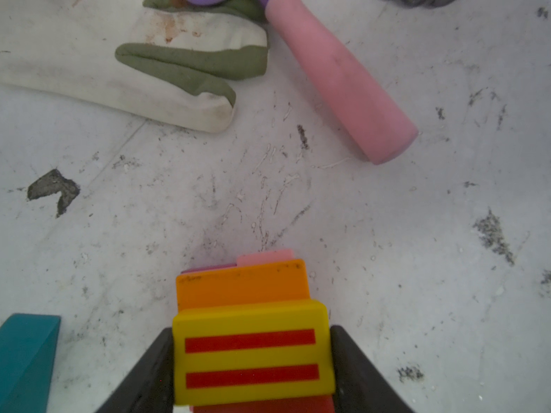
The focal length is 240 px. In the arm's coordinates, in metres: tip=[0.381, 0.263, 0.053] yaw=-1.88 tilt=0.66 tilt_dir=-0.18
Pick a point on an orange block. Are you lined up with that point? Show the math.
Orange block: pixel (242, 286)
Spot straight below the gripper: (248, 338)
Gap right in the image ≈ -0.004 m
Gap up in the image ≈ 0.018 m
Image right, in the arm's axes = (cos(yaw), sin(yaw)) = (cos(-1.88), sin(-1.88)) = (-0.304, -0.953)
Image up, in the arm's axes = (-sin(yaw), cos(yaw)) = (0.953, -0.304)
Move = gap right · image right + gap up · image up = -0.004 · (-0.304, -0.953) + 0.018 · (0.953, -0.304) = (0.018, -0.002) m
Goal = tip + move = (0.381, 0.263) + (0.018, -0.002) = (0.399, 0.261) m
Distance to move = √(0.018² + (-0.002)²) = 0.018 m
Lined up (within 0.02 m)? 0.018 < 0.02, so yes
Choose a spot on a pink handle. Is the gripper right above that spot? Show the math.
Pink handle: pixel (342, 79)
Spot straight below the gripper: (248, 338)
Gap right in the image ≈ 0.045 m
Gap up in the image ≈ 0.111 m
Image right, in the arm's axes = (cos(yaw), sin(yaw)) = (cos(-1.88), sin(-1.88)) = (-0.304, -0.953)
Image up, in the arm's axes = (-sin(yaw), cos(yaw)) = (0.953, -0.304)
Move = gap right · image right + gap up · image up = 0.045 · (-0.304, -0.953) + 0.111 · (0.953, -0.304) = (0.092, -0.077) m
Goal = tip + move = (0.381, 0.263) + (0.092, -0.077) = (0.473, 0.186) m
Distance to move = √(0.092² + (-0.077)²) = 0.120 m
Lined up (within 0.02 m)? 0.120 ≥ 0.02, so no
